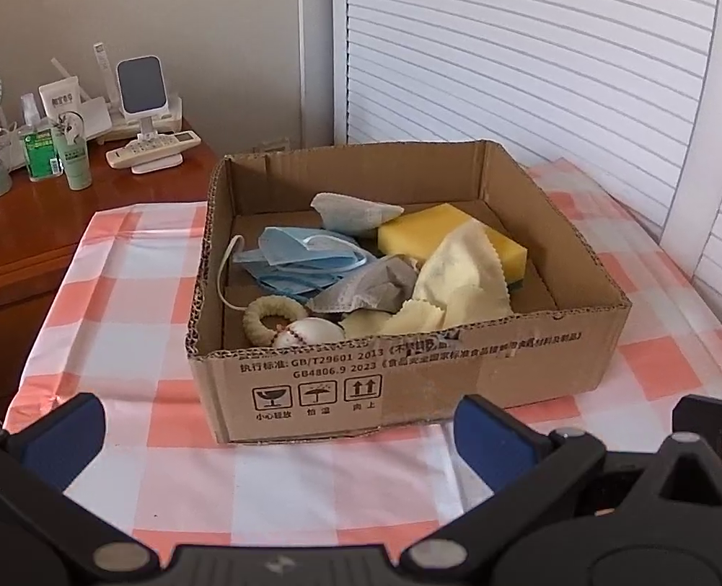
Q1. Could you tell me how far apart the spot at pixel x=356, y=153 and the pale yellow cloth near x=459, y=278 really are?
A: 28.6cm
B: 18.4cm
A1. B: 18.4cm

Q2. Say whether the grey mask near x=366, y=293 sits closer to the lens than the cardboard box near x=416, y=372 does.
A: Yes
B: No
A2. B: No

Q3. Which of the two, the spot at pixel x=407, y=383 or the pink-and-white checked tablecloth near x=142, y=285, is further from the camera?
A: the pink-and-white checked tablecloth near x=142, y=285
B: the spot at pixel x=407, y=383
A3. A: the pink-and-white checked tablecloth near x=142, y=285

